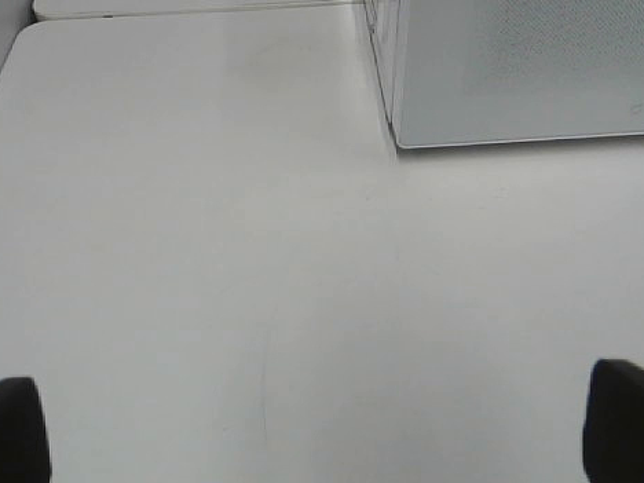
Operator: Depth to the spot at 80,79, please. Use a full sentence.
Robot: The picture puts the spot at 80,79 at a depth of 62.9 centimetres.
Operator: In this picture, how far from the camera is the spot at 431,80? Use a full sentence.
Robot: The picture puts the spot at 431,80 at a depth of 47.6 centimetres.
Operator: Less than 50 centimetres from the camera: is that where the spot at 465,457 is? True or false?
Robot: true
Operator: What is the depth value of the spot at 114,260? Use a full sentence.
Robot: The picture puts the spot at 114,260 at a depth of 48.1 centimetres.
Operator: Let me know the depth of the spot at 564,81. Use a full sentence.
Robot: Measured from the camera, the spot at 564,81 is 49.2 centimetres away.
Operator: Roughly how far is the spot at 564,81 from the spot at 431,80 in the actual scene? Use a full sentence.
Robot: The spot at 564,81 and the spot at 431,80 are 9.9 centimetres apart.
